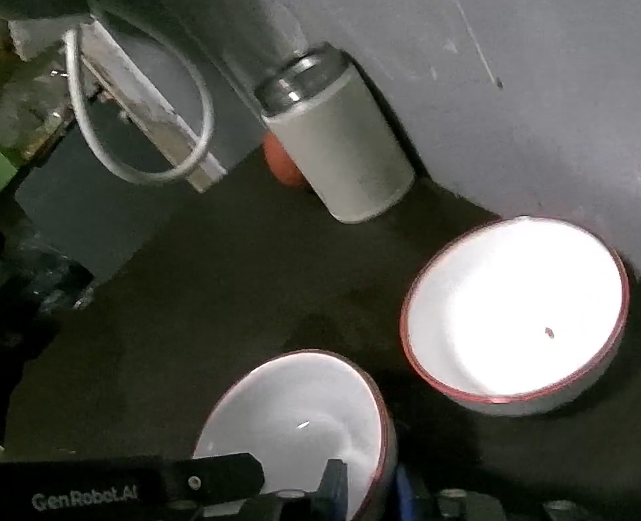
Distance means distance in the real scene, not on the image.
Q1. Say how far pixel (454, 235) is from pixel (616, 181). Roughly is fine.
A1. 11 centimetres

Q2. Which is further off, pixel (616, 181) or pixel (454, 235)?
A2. Pixel (454, 235) is more distant.

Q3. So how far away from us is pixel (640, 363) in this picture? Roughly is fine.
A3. Close to 15 centimetres.

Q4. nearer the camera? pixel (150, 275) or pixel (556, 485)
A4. It looks like pixel (556, 485) is nearer.

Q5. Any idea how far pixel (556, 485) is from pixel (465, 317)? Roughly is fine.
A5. I'd say 7 centimetres.

